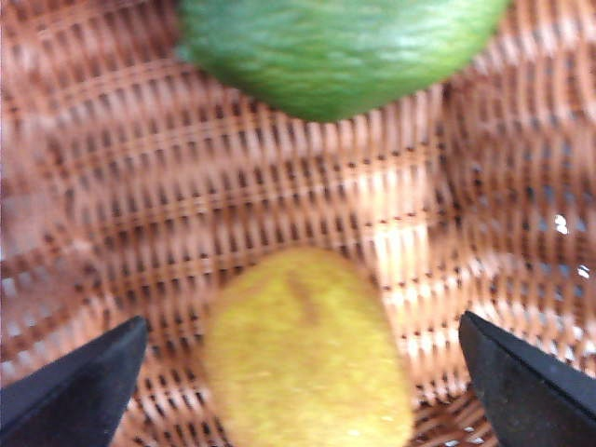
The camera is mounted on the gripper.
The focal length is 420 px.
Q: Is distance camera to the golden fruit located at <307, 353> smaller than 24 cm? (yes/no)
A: Yes.
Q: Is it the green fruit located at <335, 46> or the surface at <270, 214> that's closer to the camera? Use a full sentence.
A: The green fruit located at <335, 46> and the surface at <270, 214> differ in depth, and the closer of them is the green fruit located at <335, 46>.
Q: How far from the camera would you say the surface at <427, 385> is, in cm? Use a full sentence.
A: Along the camera's viewing axis, the surface at <427, 385> is 16.4 cm out.
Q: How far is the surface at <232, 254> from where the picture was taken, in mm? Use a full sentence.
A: The surface at <232, 254> lies at roughly 150 mm from the camera.
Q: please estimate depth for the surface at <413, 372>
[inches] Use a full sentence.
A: In camera coordinates, the surface at <413, 372> has a depth of 6.4 in.
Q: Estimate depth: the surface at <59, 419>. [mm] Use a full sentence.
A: The surface at <59, 419> sits 86 mm from the camera.
